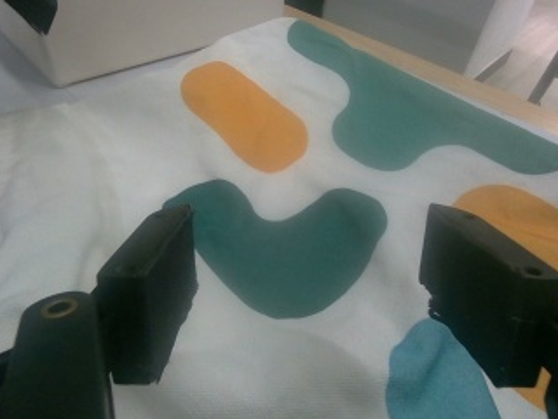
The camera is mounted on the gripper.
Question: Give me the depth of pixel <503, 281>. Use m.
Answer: 0.073 meters

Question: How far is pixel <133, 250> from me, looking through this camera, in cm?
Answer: 7.6 centimeters

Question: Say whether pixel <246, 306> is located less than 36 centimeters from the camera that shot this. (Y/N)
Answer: Y

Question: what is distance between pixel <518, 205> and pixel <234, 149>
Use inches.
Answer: 8.2 inches

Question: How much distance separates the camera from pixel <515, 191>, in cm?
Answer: 28.4 centimeters

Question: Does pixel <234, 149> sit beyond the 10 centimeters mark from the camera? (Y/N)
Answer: Y

